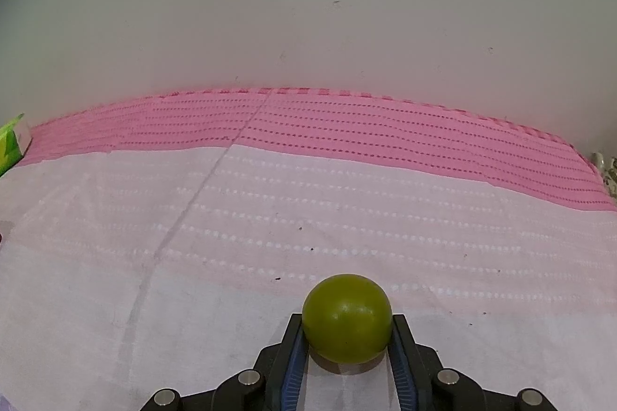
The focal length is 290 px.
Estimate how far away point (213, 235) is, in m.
0.157
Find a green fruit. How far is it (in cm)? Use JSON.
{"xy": [347, 315], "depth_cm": 10.0}
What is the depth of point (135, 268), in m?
0.134
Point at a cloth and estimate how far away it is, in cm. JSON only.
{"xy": [167, 231], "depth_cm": 15.4}
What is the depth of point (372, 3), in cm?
23.6
